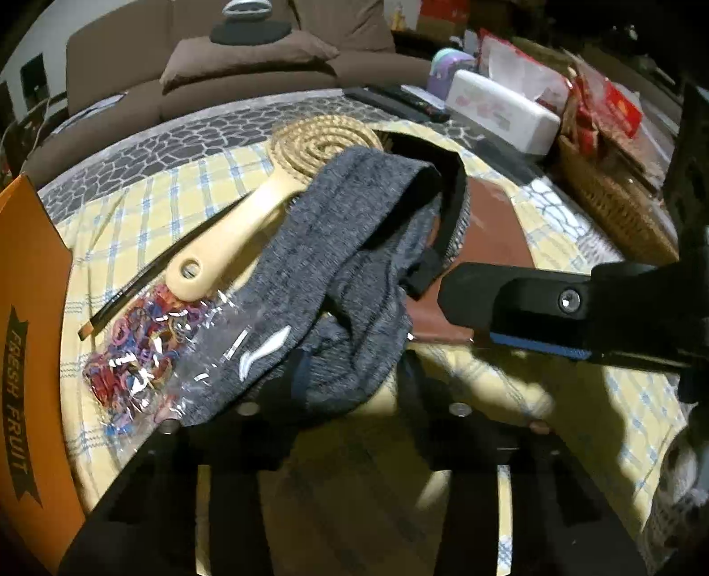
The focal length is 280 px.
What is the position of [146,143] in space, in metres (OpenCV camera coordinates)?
(-0.284, -0.198, 0.259)

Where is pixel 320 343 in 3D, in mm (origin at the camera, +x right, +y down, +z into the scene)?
(-16, 26, 126)

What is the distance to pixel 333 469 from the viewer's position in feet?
0.317

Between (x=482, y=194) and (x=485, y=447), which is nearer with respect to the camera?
(x=485, y=447)

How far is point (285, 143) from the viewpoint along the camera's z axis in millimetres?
168

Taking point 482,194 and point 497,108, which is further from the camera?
point 497,108

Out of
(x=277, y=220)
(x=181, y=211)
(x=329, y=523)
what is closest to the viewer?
(x=329, y=523)

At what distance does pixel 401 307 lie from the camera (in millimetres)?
126

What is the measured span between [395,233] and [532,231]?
5.54 inches

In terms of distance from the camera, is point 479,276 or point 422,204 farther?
point 422,204

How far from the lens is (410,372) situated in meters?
0.104

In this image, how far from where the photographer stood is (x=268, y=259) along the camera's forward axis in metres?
0.142

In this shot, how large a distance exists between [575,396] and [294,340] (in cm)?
17.2

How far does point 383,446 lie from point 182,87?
0.927 meters

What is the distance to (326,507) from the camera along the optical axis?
3.39 inches

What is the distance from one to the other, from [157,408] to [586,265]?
33.5 cm

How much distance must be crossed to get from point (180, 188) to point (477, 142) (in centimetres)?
36.1

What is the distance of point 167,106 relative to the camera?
537 millimetres

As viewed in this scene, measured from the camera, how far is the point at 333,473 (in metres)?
0.096

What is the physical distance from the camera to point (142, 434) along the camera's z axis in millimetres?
84

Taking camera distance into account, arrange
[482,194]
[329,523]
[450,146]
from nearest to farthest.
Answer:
[329,523] < [482,194] < [450,146]

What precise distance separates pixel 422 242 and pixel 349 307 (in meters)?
0.079

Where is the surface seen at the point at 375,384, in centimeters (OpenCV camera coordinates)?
(0.9, 4.2, 11.4)
